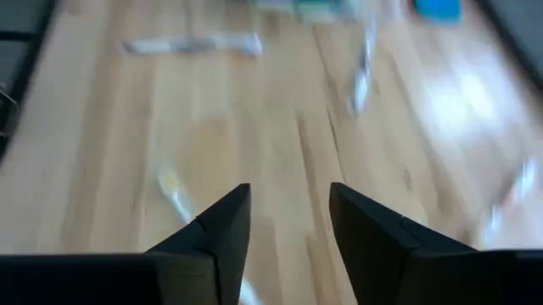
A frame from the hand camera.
What's the depth to the surface at (304, 136)? Round it. -> 13 inches.
What's the depth to the surface at (394, 102)? Round it. -> 15 inches.
What's the depth to the surface at (216, 229)? Round it. -> 3 inches.
What's the depth to the surface at (17, 103)? Round it. -> 12 inches.
What's the depth to the surface at (199, 85)? Round it. -> 14 inches.
What's the depth to the surface at (56, 108)? Round it. -> 12 inches.
